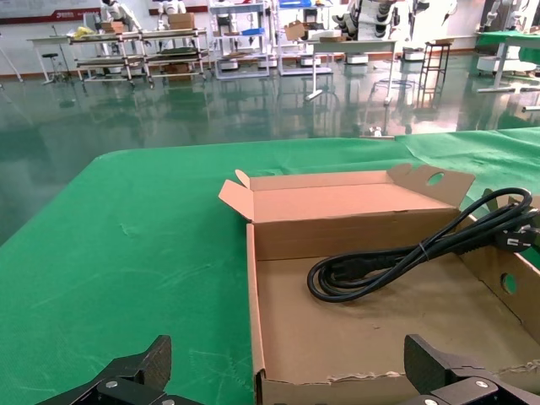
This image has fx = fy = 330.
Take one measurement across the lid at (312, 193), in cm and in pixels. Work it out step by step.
Real size ~ 30.0 cm
Opposite edges: (219, 197), (468, 188)
Apparent size = sqrt((468 - 219)**2 + (197 - 188)**2) = 249 px
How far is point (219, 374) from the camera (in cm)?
26.9
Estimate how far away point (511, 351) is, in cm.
28.1
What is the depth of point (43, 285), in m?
0.380
